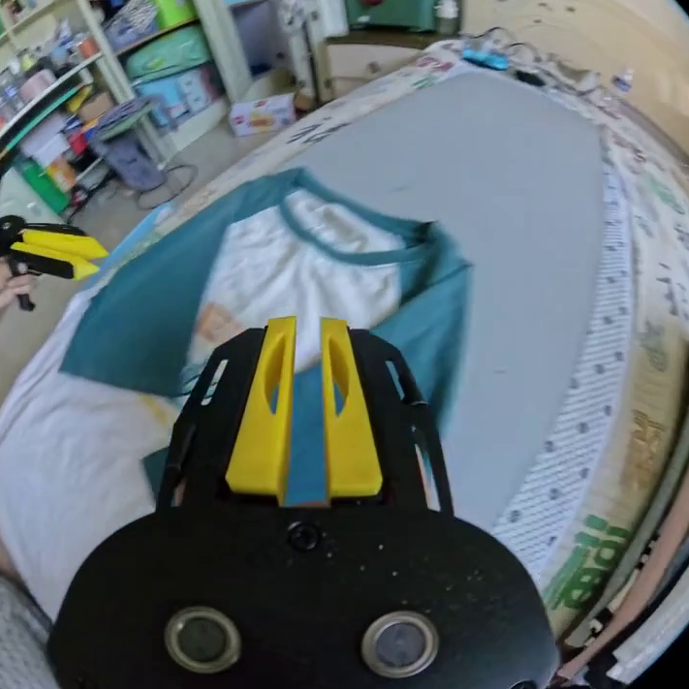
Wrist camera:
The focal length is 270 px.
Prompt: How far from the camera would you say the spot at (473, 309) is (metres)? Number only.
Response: 0.304

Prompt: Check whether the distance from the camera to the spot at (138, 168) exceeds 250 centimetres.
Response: No

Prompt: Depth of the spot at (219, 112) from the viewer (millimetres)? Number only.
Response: 1693

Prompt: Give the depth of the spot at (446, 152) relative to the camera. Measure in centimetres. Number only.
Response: 43.8

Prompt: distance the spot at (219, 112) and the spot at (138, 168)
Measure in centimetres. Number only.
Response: 98.9

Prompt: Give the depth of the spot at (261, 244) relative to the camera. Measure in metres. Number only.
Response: 0.353

